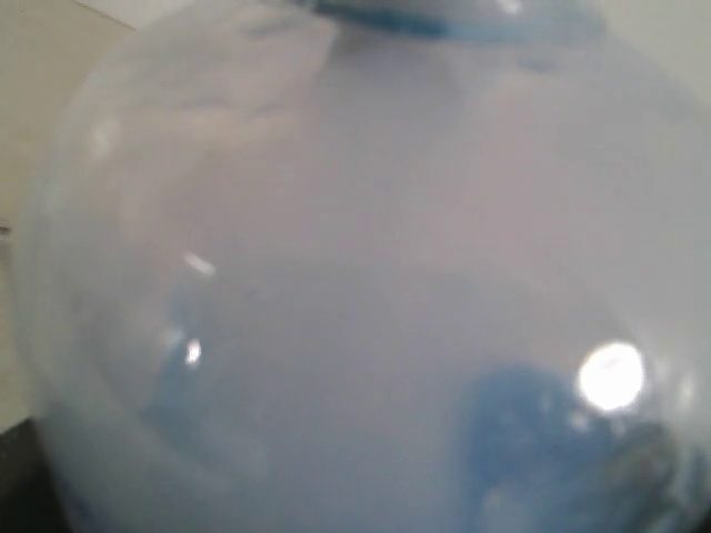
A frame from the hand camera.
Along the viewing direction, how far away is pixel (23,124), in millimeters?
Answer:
About 365mm
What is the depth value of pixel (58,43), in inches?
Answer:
About 18.2in
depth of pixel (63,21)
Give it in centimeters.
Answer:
About 49.5cm
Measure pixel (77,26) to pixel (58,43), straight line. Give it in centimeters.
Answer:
About 4.2cm
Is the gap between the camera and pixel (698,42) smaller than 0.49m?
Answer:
Yes
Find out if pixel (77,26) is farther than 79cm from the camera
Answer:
No
